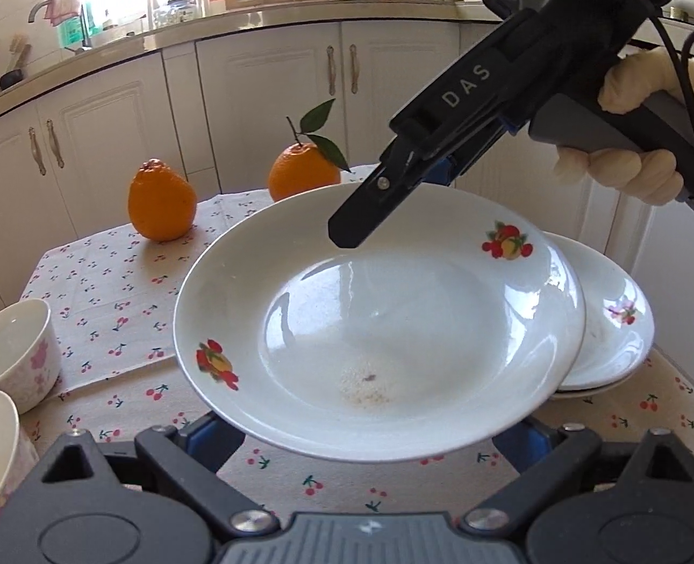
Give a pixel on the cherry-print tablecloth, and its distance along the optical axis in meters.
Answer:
[105,291], 0.364 meters

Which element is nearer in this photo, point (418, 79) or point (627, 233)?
point (627, 233)

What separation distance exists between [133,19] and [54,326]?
4.456 ft

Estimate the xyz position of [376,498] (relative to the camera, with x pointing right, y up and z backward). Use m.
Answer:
(0.014, -0.111, -0.185)

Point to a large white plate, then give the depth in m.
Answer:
(374,323), 0.181 m

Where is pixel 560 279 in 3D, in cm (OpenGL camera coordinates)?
(9.2, 0.2, -15.5)

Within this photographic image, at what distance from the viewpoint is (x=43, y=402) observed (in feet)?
0.798

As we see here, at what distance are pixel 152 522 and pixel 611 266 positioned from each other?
0.337 meters

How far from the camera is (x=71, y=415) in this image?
23.5 cm

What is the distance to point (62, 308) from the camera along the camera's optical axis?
1.133ft

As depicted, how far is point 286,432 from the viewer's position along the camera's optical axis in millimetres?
116

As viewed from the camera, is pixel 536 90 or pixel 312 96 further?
pixel 312 96

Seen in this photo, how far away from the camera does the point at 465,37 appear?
3.294ft

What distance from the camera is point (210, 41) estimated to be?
84.4cm

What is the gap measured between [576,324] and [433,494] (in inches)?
4.61

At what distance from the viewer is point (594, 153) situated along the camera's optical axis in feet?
0.532

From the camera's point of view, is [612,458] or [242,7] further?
[242,7]

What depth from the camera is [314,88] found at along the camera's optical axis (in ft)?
3.317

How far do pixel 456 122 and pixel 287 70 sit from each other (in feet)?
3.257
